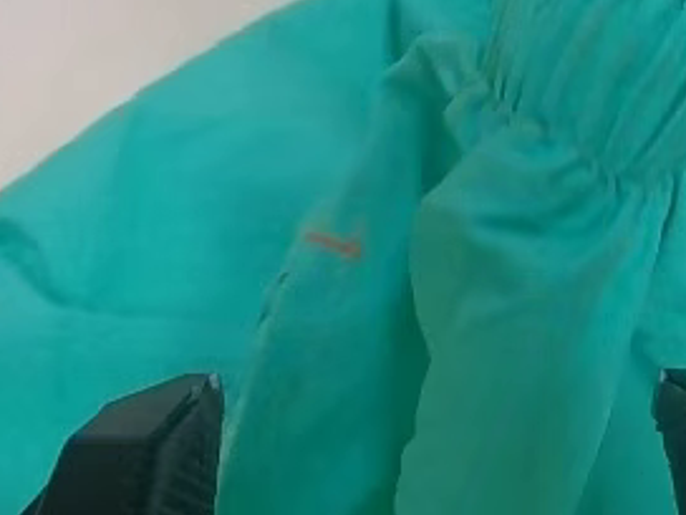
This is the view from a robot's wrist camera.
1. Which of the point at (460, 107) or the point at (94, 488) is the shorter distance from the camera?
point at (94, 488)
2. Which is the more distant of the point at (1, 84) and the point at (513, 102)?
point at (1, 84)
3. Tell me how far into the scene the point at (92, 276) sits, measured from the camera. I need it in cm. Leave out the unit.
22
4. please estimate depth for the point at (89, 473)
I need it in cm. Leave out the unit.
8
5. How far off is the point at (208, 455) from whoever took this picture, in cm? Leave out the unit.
9
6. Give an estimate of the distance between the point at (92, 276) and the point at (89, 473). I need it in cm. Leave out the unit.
15
